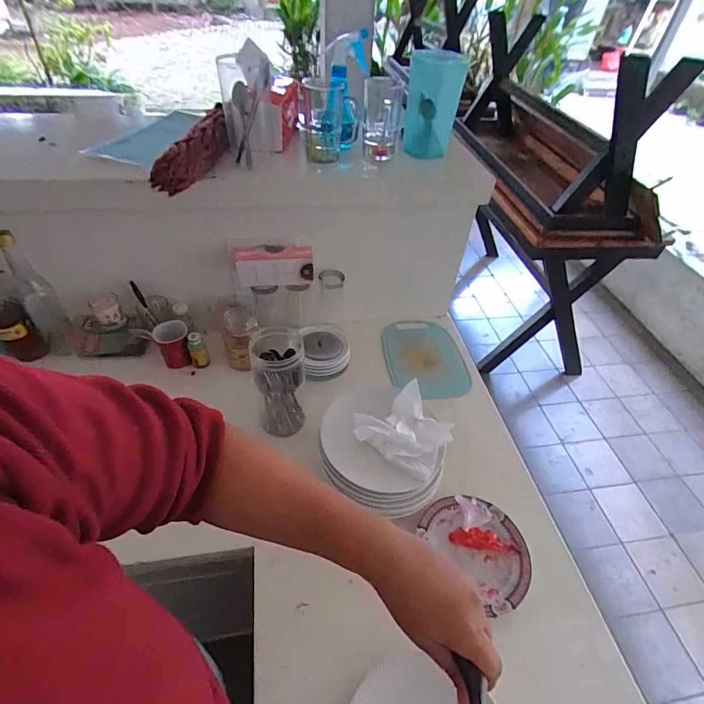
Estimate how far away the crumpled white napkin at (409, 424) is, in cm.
65.6
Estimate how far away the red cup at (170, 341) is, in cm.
84.2
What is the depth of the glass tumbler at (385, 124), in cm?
78.1
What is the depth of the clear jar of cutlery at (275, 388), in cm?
72.4
